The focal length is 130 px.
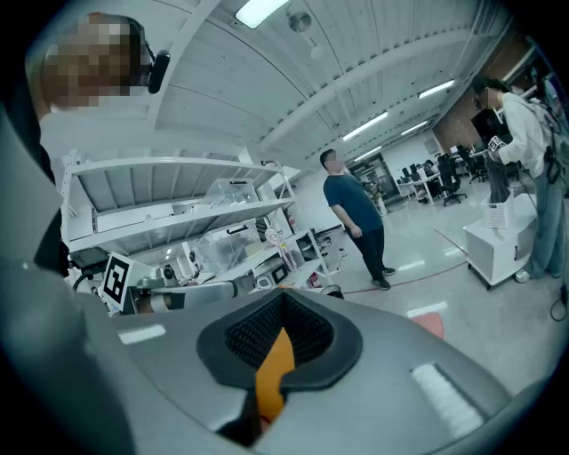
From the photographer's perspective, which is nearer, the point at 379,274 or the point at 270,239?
the point at 270,239

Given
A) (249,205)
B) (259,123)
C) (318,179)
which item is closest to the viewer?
(249,205)

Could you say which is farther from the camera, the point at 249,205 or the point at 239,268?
the point at 249,205

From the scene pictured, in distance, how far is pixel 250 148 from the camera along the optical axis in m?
2.174

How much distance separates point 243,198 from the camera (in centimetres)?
122.1

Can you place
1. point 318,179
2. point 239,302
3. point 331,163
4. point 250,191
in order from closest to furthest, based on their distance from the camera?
1. point 239,302
2. point 250,191
3. point 331,163
4. point 318,179

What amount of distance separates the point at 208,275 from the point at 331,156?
1.692 meters

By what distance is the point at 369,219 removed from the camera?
4.325 feet

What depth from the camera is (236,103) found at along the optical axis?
55.94 inches

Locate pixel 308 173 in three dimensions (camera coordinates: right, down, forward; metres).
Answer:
(0.926, -1.906, 5.012)

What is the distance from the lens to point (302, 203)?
17.428ft

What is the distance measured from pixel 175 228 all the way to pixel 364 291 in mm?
2096

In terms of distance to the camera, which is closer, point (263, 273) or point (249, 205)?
point (249, 205)

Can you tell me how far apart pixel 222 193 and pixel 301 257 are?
4.023ft

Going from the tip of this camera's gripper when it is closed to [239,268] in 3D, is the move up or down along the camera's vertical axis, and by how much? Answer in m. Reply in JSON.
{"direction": "down", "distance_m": 0.249}

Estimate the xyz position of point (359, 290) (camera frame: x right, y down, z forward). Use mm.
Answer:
(997, 899, 1529)

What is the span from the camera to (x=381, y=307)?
1074 mm

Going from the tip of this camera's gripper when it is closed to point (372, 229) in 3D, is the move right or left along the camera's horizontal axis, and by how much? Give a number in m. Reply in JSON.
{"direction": "right", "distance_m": 0.986}

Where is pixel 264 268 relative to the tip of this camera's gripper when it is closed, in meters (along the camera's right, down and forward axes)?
(-0.202, 0.437, 1.256)

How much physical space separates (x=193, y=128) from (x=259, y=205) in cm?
160.0

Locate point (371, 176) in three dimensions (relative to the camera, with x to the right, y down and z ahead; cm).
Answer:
(341.2, -181.3, 458.0)

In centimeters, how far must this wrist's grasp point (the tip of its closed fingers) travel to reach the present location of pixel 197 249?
110.2

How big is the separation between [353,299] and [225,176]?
80.65 inches

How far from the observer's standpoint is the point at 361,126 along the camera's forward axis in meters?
2.423

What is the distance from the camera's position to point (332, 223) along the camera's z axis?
16.074 ft

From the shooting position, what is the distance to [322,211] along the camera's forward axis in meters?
5.008

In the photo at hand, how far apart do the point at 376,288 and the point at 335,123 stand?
3453 mm
